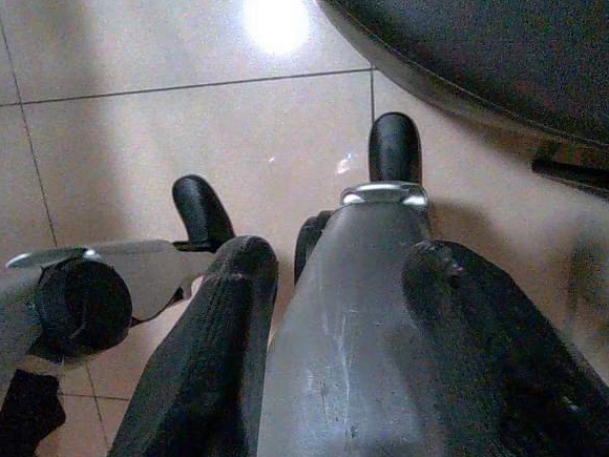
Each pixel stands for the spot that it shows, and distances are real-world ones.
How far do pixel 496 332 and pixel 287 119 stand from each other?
0.540 m

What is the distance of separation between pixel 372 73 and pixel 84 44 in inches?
16.36

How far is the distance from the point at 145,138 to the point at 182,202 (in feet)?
0.358

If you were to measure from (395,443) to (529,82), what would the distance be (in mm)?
153

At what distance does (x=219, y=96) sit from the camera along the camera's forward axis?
58.9 cm

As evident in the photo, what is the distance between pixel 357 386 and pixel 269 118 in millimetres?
510

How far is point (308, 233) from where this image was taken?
26.3 centimetres

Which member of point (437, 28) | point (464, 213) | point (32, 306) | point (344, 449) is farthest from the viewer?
point (464, 213)

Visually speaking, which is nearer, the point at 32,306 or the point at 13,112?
the point at 32,306

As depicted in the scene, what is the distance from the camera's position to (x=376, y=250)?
174 mm

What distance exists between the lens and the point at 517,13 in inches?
6.61

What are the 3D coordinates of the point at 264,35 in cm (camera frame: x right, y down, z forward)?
(-5.3, -25.4, 55.4)

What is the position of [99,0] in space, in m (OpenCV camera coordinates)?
(-0.286, -0.317, 0.589)

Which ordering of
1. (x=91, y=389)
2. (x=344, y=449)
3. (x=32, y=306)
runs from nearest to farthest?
(x=344, y=449) → (x=32, y=306) → (x=91, y=389)

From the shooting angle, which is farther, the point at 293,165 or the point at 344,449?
the point at 293,165

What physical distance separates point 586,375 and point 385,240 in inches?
4.97

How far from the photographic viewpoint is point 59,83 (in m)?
0.637

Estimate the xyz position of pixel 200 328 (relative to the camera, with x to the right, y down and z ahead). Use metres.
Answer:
(-0.016, 0.016, 0.067)

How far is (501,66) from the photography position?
0.576 feet

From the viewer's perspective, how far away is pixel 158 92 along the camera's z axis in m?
0.608

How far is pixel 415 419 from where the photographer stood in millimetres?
102

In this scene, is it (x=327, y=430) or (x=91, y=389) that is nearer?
(x=327, y=430)

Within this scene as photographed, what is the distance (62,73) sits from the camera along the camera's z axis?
0.631 m
